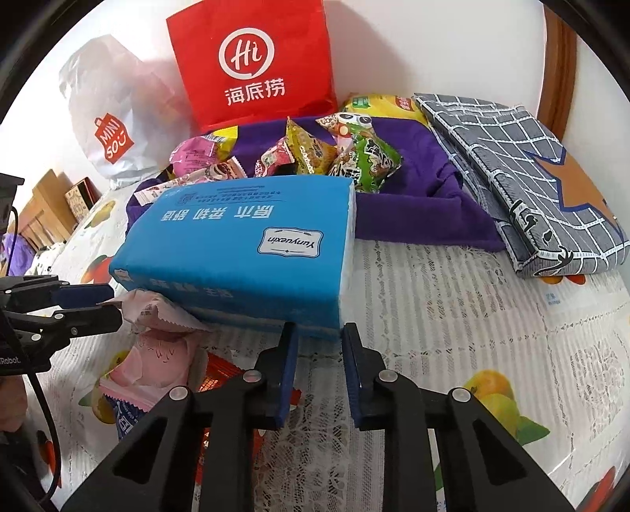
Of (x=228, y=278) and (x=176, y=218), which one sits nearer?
(x=228, y=278)

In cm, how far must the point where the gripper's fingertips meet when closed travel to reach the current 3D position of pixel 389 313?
4.4

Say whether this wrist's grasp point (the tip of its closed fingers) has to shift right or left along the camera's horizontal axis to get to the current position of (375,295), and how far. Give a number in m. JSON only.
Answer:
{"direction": "right", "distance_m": 0.034}

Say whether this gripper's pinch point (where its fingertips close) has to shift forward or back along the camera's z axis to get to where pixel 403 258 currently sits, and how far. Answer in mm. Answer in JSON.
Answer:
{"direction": "forward", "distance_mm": 38}

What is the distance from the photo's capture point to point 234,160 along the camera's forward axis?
0.791 feet

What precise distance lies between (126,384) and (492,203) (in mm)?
299

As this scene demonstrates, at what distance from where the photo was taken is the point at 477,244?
0.16 meters

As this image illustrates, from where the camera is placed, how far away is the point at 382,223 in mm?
169

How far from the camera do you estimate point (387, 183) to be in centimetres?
21.3

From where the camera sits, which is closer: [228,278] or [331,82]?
[228,278]

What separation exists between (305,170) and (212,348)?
15.6 centimetres

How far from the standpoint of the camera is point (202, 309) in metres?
0.12

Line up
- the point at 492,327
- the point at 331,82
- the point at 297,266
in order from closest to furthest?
the point at 297,266, the point at 492,327, the point at 331,82

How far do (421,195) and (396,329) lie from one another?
0.13 meters

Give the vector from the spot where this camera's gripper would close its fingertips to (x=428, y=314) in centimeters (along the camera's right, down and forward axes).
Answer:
(6.6, -0.8, 0.9)

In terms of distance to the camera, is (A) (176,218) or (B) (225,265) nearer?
(B) (225,265)

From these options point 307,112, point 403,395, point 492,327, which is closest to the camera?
point 403,395

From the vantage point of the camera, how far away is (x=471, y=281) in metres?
0.15

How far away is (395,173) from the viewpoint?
22.2cm

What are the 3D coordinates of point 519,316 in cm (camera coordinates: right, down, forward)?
(13.9, 3.4, 12.4)

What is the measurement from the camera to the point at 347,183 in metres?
0.13

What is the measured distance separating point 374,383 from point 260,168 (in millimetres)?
209

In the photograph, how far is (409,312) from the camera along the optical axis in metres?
0.14

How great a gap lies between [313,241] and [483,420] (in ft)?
0.31

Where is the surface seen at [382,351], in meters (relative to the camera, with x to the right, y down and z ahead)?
(0.035, 0.047, 0.127)

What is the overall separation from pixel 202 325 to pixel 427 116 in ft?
1.18

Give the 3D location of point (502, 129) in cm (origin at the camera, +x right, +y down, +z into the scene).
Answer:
(28.5, -21.6, 25.1)
